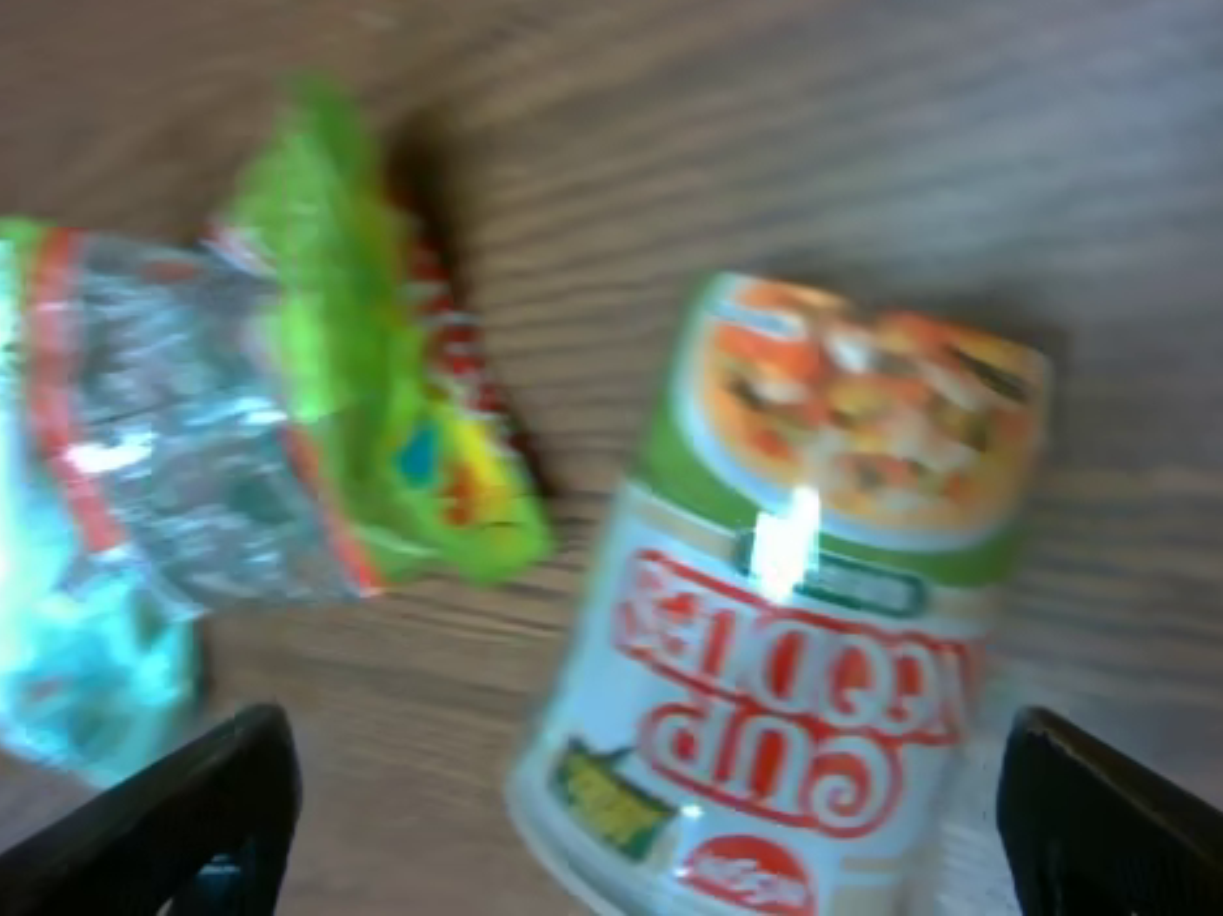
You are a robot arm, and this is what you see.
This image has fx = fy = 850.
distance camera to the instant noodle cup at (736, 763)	0.135 m.
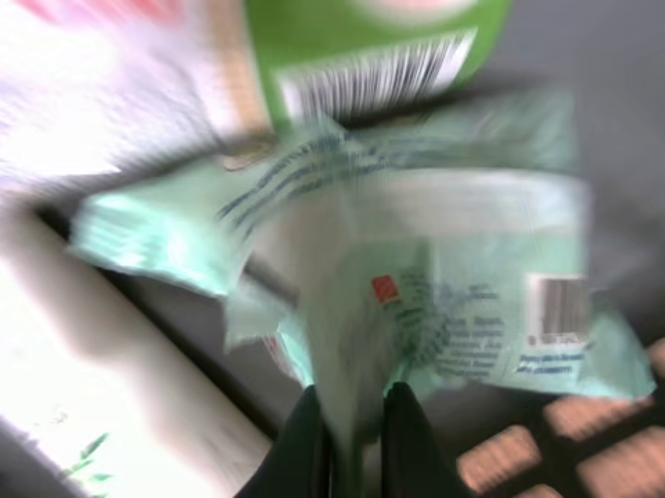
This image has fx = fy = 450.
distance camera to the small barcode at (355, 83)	0.120 m.
